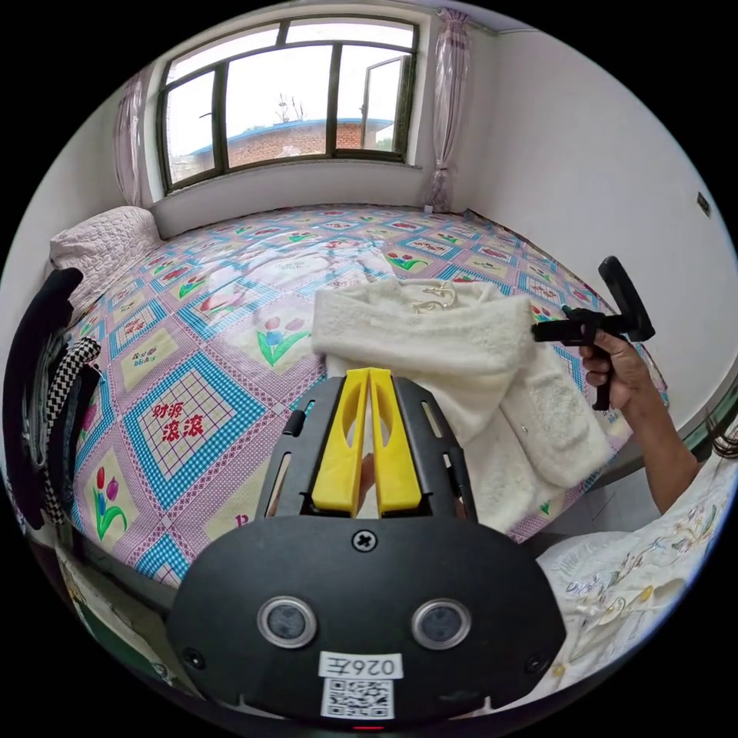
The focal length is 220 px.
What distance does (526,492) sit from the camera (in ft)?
0.737

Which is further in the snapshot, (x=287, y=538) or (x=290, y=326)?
(x=290, y=326)

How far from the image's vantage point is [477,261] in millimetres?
758

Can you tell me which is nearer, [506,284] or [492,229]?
[506,284]

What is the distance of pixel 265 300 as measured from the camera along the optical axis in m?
0.480

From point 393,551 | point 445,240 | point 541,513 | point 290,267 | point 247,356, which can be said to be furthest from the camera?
point 445,240

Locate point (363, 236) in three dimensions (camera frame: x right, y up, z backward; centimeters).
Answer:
(-4.3, 60.4, -82.2)

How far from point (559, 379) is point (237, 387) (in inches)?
24.41

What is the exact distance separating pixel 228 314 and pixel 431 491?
0.562 meters

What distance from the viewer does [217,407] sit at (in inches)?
11.57

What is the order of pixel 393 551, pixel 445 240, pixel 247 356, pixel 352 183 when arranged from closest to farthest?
1. pixel 393 551
2. pixel 247 356
3. pixel 445 240
4. pixel 352 183

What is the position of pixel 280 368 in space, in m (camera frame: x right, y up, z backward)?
(-0.158, 0.013, -0.350)

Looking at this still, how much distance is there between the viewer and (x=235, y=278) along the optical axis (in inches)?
21.89

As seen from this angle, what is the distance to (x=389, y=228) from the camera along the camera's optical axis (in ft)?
3.073

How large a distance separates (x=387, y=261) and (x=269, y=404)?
0.582 meters

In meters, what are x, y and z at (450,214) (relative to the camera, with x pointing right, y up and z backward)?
(0.667, 1.403, -1.493)

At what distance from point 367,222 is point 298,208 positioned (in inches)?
29.36

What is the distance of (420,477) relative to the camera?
0.068m

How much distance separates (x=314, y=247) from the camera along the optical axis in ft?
2.353

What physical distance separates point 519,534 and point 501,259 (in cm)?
107.9

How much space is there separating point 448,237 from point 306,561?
49.05 inches

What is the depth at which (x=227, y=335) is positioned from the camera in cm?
39.8

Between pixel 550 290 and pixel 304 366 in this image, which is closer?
pixel 304 366
